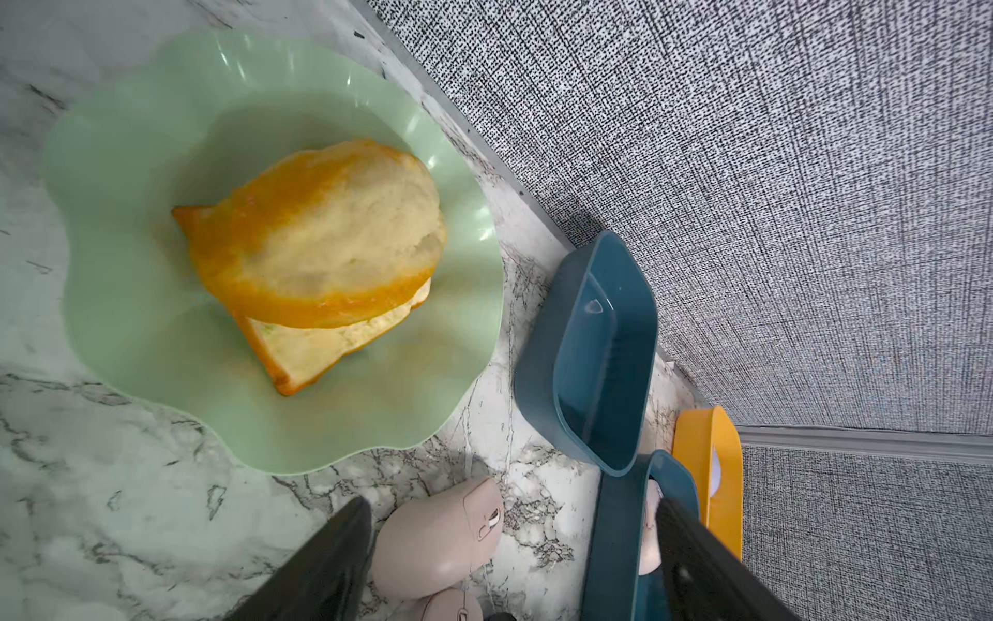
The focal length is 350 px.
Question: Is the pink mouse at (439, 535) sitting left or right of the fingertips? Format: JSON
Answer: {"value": "left"}

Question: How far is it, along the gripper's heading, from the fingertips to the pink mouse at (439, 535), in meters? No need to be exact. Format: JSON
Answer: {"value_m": 0.09}

